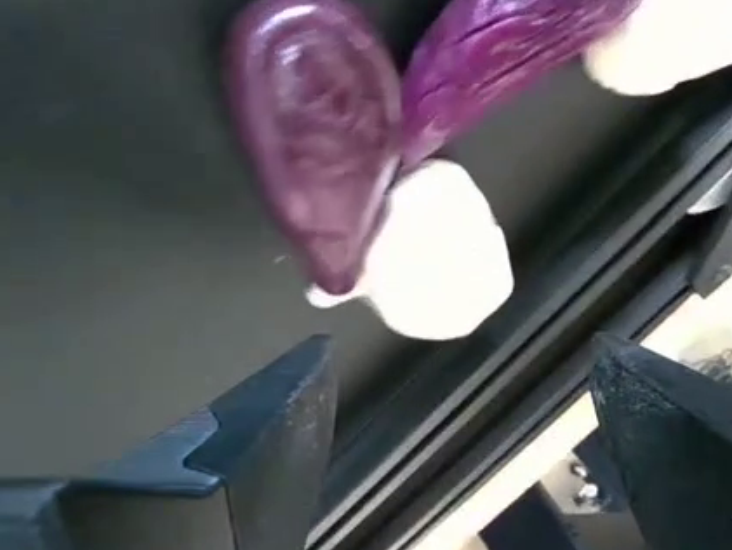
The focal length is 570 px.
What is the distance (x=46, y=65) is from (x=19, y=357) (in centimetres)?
6.3

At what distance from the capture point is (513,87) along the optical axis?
110mm

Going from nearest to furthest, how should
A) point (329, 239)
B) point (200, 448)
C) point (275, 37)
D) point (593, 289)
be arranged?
point (200, 448)
point (275, 37)
point (329, 239)
point (593, 289)

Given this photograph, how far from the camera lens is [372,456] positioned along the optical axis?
0.185m

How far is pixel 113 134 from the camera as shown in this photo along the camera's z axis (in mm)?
104

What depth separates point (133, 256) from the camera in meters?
0.120

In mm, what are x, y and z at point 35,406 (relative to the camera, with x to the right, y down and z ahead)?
(-73, 29, 134)

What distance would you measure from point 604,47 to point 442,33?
36 millimetres

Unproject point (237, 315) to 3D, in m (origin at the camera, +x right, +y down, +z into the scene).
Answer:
(-0.031, 0.010, 0.143)

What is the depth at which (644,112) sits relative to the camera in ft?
0.489

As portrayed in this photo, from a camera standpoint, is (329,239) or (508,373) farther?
(508,373)

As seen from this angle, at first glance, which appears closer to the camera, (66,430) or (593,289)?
(66,430)

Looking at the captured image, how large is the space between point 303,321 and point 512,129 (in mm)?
73

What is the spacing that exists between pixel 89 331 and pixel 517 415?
0.147 metres

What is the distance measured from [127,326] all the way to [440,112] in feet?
0.273

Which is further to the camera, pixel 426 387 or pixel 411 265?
pixel 426 387

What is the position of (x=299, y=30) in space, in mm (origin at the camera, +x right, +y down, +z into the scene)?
(-10, -38, 89)

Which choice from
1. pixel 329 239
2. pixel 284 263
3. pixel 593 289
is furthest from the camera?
pixel 593 289

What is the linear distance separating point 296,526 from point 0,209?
7.4cm

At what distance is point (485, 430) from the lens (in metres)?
0.210

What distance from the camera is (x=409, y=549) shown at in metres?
0.251

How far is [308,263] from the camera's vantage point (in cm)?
11.8

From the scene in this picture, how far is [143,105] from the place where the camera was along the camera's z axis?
102 mm
